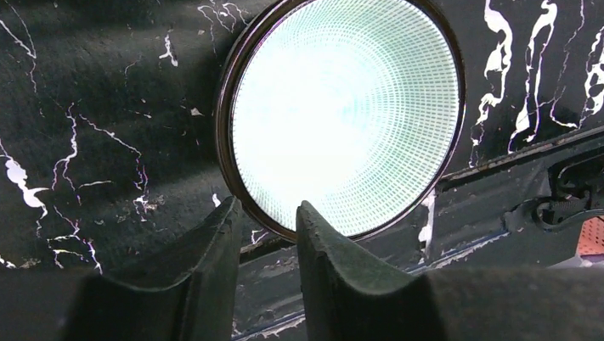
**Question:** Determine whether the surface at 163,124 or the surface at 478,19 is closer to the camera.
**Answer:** The surface at 163,124.

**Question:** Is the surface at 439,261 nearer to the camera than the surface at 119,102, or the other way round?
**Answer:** The surface at 119,102.

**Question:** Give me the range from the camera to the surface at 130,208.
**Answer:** 0.207 metres.

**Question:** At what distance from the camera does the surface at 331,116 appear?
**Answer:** 0.200 metres.

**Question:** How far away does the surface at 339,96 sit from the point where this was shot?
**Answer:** 0.197 metres.

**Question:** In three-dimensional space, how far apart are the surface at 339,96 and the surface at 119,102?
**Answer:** 0.116 metres.

